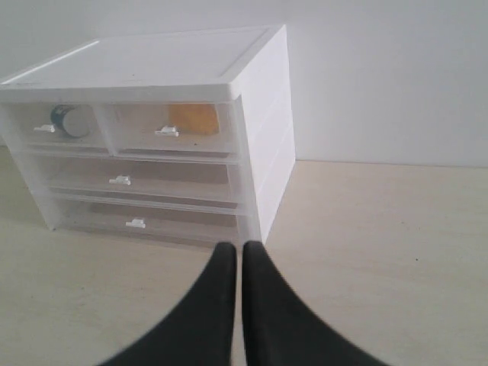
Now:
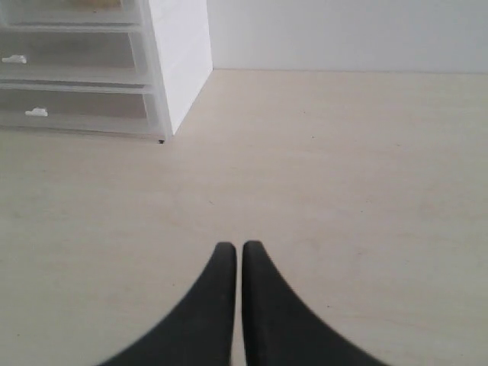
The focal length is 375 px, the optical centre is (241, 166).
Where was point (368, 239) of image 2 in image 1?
out of view
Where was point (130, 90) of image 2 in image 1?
[223, 210]
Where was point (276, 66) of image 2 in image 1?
[363, 158]
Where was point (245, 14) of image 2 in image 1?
[331, 111]
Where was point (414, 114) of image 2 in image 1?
out of view
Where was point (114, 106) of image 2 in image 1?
[207, 222]
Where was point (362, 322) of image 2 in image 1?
out of view
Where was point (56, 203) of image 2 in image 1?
hidden
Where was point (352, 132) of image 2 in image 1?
[462, 253]
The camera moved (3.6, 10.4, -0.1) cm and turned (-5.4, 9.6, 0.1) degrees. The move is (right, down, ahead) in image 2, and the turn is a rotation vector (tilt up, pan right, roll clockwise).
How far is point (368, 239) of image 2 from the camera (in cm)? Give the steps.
Match in image 1: out of view, so can't triangulate
Depth by eye ≈ 34.7 cm
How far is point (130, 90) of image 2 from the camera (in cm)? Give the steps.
Match in image 1: (223, 210)
Lens distortion: small
With the camera's turn undone = (223, 210) rotated by (5.4, -9.6, -0.1) degrees = (159, 175)
Disparity in y = 175 - 90 = 85 px
Pixels from centre = 175 - 166 = 9 px
Depth = (focal length · move down - pixels from centre · move ahead) / disparity = (375 · 10.4 - 9 · (-0.1)) / 85 = (3900 - (-0.9)) / 85 = 3900.9 / 85 = 45.9 cm
